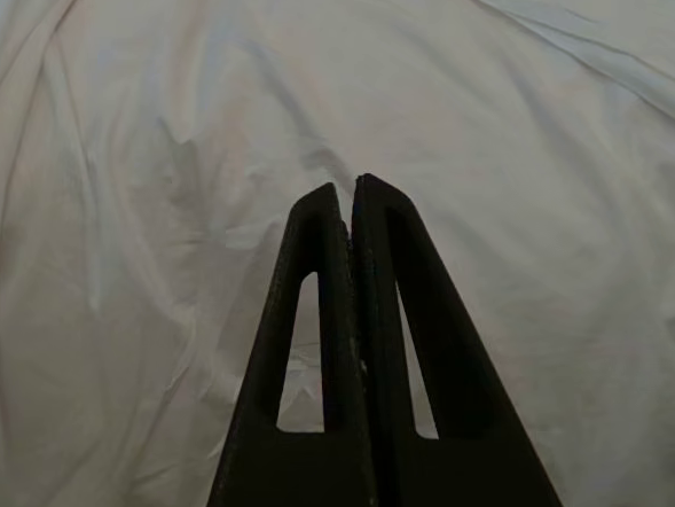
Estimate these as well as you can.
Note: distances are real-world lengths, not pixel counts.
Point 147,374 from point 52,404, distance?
Roughly 8.6 cm.
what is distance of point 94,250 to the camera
Roughly 47.7 cm.
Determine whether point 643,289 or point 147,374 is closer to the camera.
Point 643,289.
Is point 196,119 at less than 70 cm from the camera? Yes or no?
Yes.
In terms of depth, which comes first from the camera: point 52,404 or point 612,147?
Point 612,147.
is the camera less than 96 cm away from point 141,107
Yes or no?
Yes.
